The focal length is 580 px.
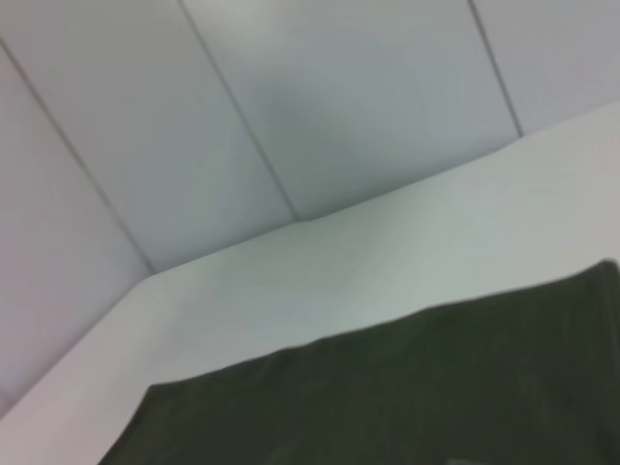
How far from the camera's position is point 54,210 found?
1076 millimetres

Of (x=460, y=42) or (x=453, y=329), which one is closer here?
(x=453, y=329)

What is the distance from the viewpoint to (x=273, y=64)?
2.995ft

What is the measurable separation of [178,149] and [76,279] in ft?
1.01

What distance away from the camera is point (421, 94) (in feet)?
2.82

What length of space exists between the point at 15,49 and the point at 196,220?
0.44 metres

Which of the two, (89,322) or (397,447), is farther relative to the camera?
(89,322)

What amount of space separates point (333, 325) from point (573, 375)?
0.923 ft

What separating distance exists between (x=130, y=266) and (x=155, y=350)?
0.41 m

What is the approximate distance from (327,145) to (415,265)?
13.67 inches

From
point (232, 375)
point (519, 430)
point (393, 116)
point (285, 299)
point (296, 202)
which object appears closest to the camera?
point (519, 430)

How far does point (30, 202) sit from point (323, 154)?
52.2 cm

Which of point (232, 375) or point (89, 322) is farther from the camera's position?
point (89, 322)

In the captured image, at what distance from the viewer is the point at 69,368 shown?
3.079 ft

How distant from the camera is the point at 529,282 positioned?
0.52 m

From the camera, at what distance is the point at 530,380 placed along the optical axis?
411 mm

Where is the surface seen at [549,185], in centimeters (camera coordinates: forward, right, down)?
(67.7, 26.8, -5.7)

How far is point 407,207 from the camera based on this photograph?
0.84 meters

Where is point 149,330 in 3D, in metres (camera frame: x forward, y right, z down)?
(0.912, -0.256, 0.148)

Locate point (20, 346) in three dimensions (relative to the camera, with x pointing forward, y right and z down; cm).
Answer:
(96.9, -48.1, 18.2)

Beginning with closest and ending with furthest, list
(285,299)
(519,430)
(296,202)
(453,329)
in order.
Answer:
(519,430) → (453,329) → (285,299) → (296,202)

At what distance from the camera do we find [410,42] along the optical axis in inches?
32.77

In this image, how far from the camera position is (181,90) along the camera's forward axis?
3.249ft
